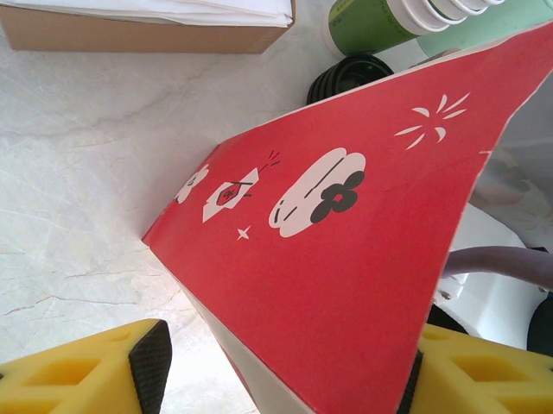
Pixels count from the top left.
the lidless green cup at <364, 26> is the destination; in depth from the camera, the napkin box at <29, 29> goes farther
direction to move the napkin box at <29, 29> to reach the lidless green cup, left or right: right
